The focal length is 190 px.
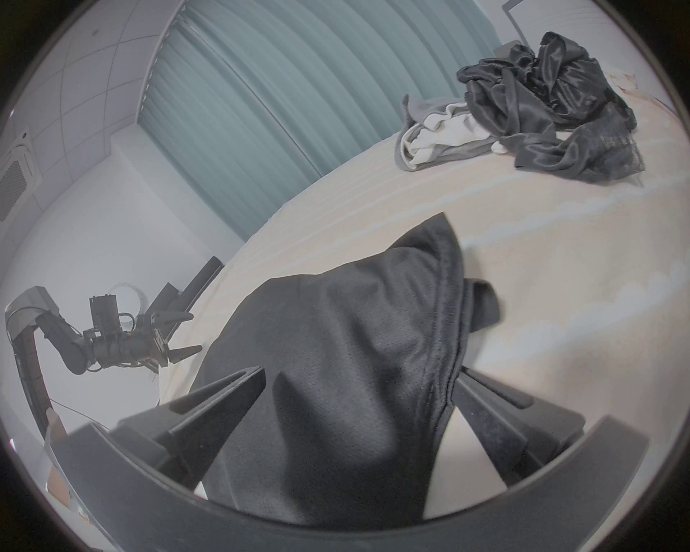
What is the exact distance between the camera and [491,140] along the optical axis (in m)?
0.155

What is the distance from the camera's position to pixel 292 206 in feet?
3.087

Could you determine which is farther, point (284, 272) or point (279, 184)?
point (279, 184)

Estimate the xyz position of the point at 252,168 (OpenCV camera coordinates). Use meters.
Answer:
(-0.872, -1.032, 1.502)

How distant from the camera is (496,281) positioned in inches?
3.37

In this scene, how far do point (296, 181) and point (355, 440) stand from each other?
1812 millimetres

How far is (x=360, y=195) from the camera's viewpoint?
335mm

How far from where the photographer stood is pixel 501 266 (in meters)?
0.088

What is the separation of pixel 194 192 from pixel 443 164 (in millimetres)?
2809

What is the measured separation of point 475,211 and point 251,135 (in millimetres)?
1874

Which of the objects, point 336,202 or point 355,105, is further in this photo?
point 355,105

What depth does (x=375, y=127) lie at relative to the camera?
3.556ft

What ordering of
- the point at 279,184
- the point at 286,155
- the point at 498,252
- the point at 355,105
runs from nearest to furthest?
the point at 498,252, the point at 355,105, the point at 286,155, the point at 279,184

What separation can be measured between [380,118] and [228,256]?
2.312 meters

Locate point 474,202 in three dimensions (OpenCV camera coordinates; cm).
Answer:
(11.5, -6.5, 13.6)

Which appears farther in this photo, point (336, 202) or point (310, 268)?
point (336, 202)

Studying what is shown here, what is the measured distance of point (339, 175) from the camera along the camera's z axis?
2.454 feet

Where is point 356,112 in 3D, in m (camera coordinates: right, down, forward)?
(0.088, -1.144, 1.034)

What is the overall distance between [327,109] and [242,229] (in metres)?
1.712

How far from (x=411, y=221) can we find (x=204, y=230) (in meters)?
2.679

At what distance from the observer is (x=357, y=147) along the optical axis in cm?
122.8

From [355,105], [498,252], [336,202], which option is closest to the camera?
[498,252]

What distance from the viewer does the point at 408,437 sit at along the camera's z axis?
60mm
